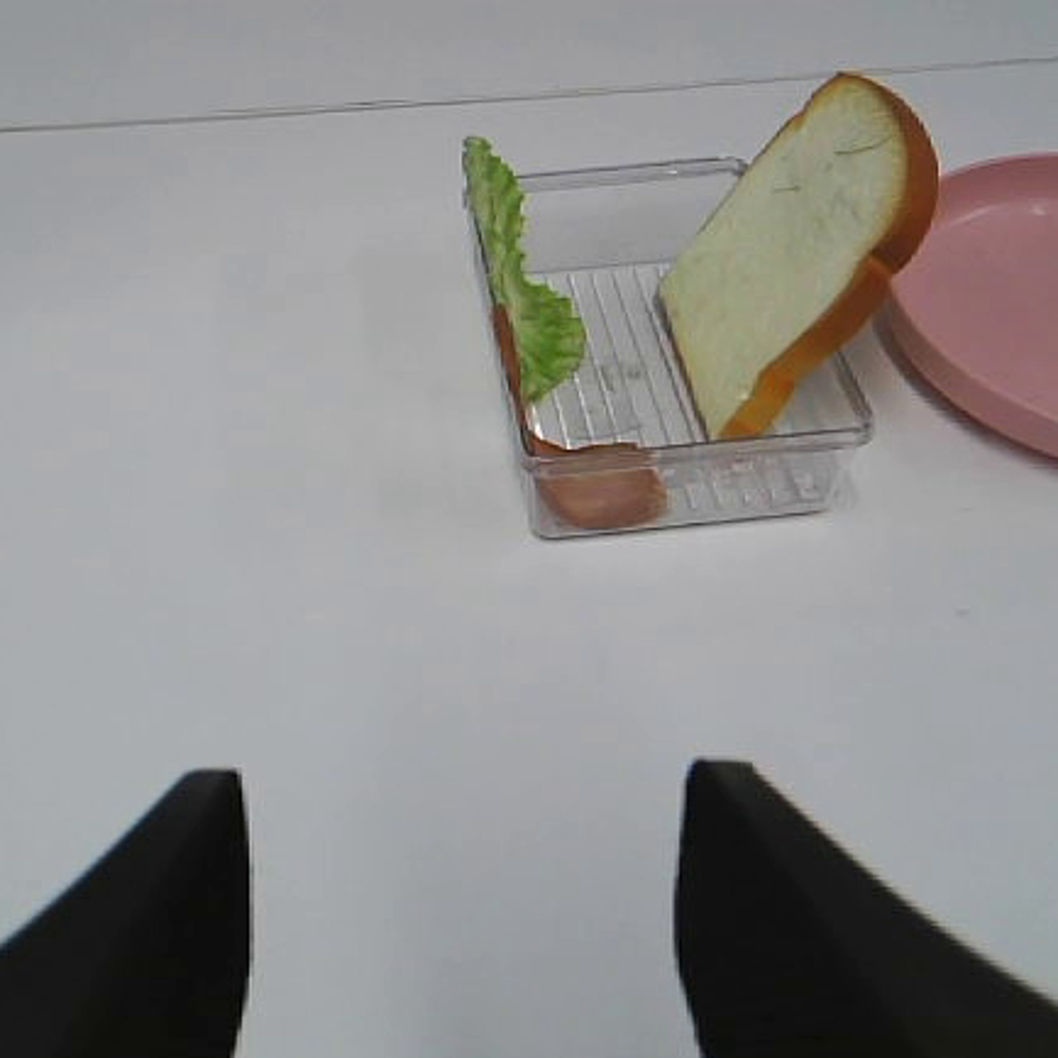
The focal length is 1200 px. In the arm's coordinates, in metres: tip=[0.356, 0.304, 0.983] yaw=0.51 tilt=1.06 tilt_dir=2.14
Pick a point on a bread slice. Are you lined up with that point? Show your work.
Bread slice: pixel (785, 269)
Where the gripper would land if lowered vertically: below the picture
Error right in the picture ≈ 0.116 m
Error up in the picture ≈ 0.337 m
Picture right, in the arm's axes = (cos(yaw), sin(yaw)) = (cos(0.51), sin(0.51)) = (0.873, 0.488)
Picture up, in the arm's axes = (-sin(yaw), cos(yaw)) = (-0.488, 0.873)
Move = error right · picture right + error up · picture up = 0.116 · (0.873, 0.488) + 0.337 · (-0.488, 0.873) = (-0.063, 0.351) m
Goal = tip + move = (0.356, 0.304) + (-0.063, 0.351) = (0.293, 0.655) m
Distance to move = √((-0.063)² + 0.351²) = 0.357 m
Lined up (within 0.02 m)? 0.357 ≥ 0.02, so no
